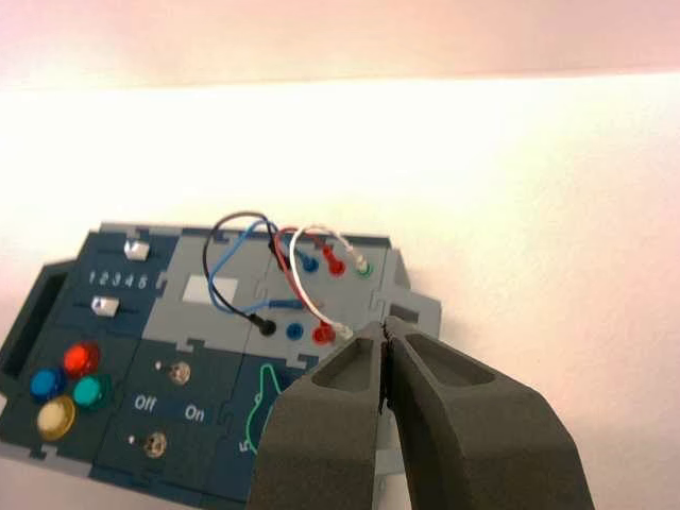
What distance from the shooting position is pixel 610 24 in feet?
1.466

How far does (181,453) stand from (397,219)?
297 mm

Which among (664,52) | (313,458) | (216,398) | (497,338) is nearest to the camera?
(313,458)

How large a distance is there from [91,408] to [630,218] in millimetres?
507

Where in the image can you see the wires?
(271, 240)

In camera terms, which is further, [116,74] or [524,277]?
[116,74]

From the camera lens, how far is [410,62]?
546mm

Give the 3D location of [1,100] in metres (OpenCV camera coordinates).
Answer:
(-0.594, -0.273, 0.813)

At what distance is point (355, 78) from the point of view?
589mm

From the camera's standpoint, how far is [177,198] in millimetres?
587

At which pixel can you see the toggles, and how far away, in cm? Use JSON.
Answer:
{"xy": [177, 372], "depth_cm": 36.6}

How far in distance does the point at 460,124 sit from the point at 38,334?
1.619ft

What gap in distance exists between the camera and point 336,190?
0.524 meters

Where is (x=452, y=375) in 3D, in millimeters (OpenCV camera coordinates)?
(23, 25, 93)

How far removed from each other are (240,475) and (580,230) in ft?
1.200

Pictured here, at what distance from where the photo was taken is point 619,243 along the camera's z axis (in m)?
0.409

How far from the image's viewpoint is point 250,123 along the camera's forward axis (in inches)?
24.20

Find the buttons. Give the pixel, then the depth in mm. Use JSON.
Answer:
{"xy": [88, 391], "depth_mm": 376}

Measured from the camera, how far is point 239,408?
344 mm

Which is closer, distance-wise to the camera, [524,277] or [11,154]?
[524,277]
